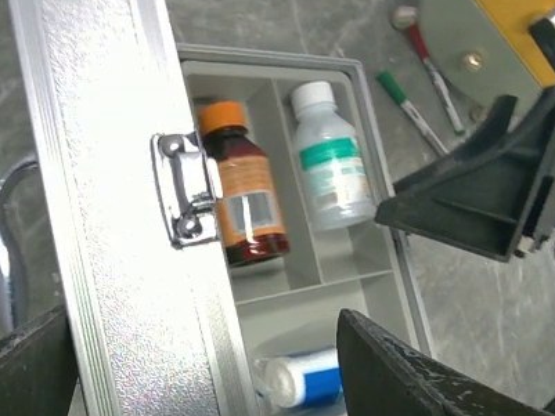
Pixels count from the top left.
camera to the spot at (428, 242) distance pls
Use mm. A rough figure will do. 589
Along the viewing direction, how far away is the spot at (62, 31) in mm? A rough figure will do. 146
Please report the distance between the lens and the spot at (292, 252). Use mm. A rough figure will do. 371
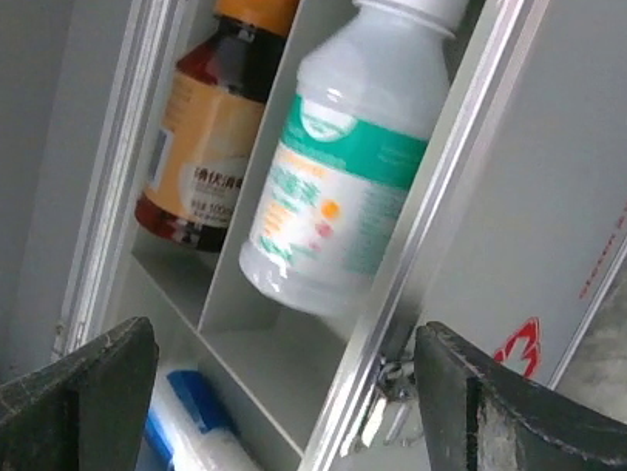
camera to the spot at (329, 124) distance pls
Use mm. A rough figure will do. 163
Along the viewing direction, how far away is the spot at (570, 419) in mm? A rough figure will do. 82
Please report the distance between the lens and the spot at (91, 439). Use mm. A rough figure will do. 104
